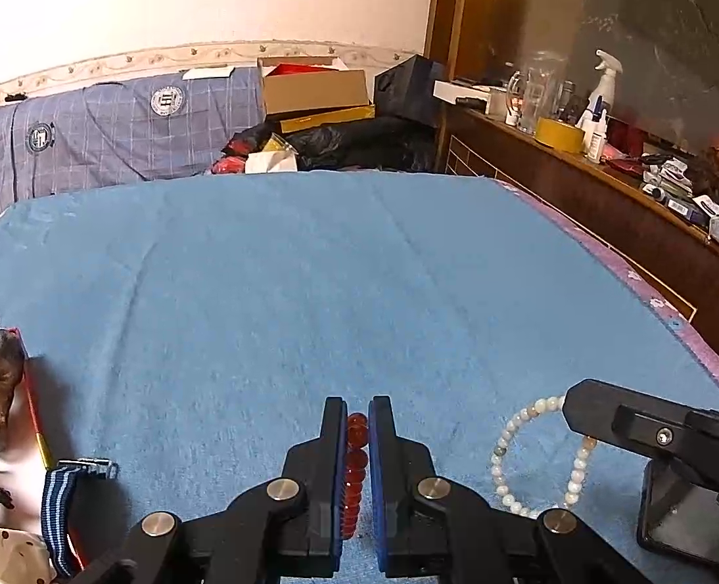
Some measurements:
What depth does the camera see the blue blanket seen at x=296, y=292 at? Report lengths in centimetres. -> That's 35.0 centimetres.
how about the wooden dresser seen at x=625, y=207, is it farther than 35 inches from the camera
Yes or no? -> No
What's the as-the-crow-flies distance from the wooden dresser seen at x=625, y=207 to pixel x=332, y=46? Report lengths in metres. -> ~1.447 metres
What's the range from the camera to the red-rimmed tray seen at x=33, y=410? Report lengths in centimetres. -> The camera is 17.5 centimetres from the red-rimmed tray seen at x=33, y=410.
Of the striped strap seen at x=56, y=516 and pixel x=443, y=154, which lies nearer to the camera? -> The striped strap seen at x=56, y=516 is closer to the camera.
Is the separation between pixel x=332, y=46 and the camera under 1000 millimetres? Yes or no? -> No
